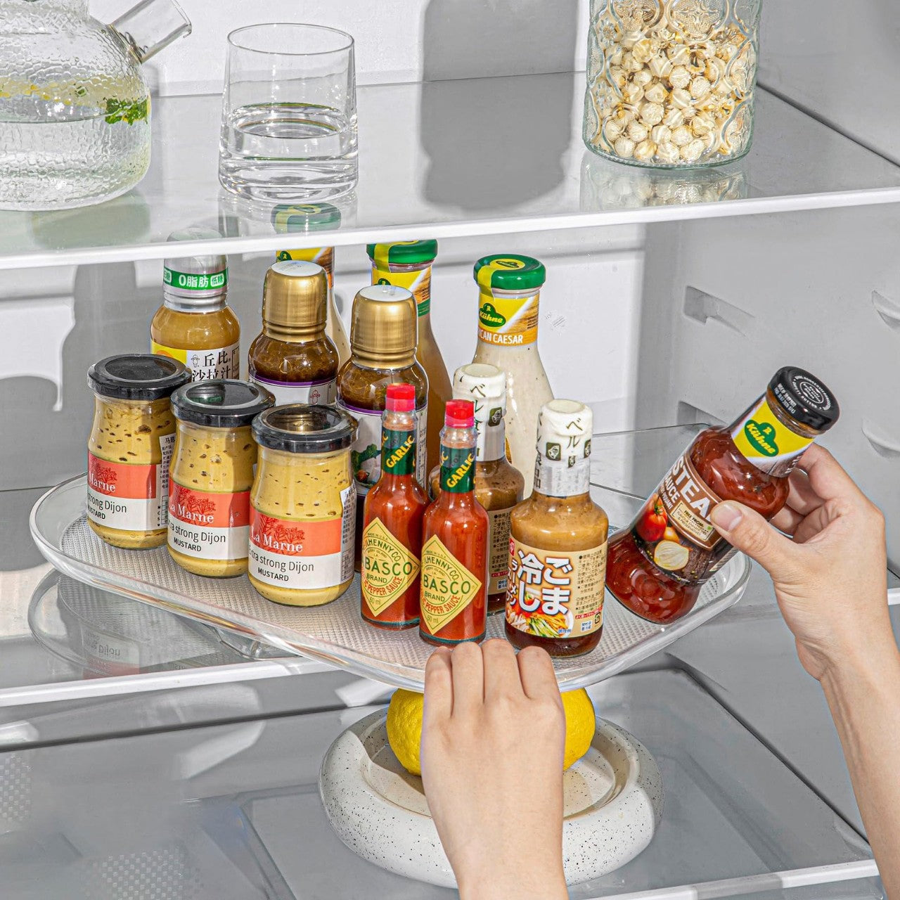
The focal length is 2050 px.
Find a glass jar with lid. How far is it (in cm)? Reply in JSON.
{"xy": [214, 476], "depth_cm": 113.1}
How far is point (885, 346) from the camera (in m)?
1.211
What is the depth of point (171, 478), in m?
1.141
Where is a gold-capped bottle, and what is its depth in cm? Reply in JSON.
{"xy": [373, 379], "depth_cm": 114.5}
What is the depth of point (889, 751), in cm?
114.1
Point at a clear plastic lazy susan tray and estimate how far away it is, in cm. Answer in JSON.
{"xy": [338, 616], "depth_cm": 114.8}
